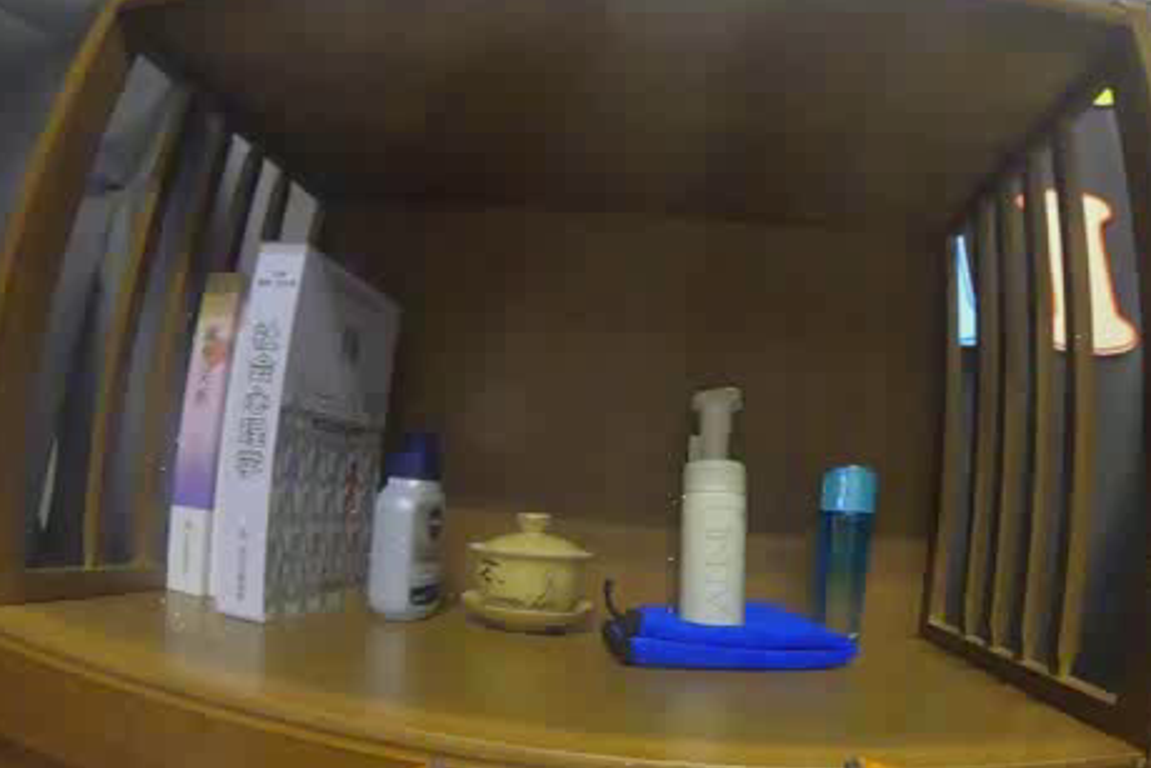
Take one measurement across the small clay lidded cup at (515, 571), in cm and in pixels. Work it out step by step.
Physical span ≈ 8.2 cm
Edges: (468, 568), (593, 578)
Span in pixels = √((593 - 468)² + (578 - 568)²) = 125 px
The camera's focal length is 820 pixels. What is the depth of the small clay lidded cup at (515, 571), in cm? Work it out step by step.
Depth = focal length · physical span / span in pixels = 820 · 8.2 / 125 = 53.8 cm
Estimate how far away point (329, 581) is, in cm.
51.5
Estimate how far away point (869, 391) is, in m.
0.646
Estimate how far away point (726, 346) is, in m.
0.655
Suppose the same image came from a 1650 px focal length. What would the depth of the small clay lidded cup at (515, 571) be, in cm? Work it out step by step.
Depth = focal length · physical span / span in pixels = 1650 · 8.2 / 125 = 108.2 cm
